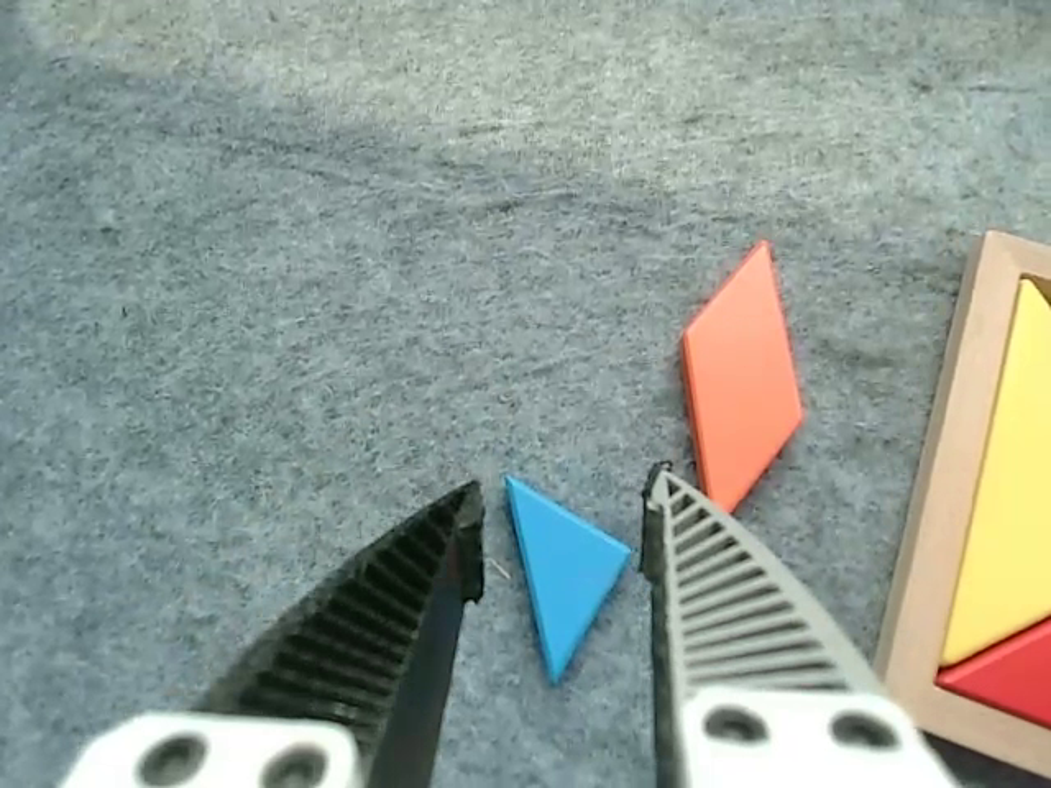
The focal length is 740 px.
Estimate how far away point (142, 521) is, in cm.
18.2
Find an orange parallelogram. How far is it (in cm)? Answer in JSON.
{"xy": [744, 381], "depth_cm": 17.6}
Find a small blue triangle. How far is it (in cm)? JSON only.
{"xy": [565, 567], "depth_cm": 16.7}
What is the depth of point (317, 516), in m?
0.181
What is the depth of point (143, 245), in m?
0.205
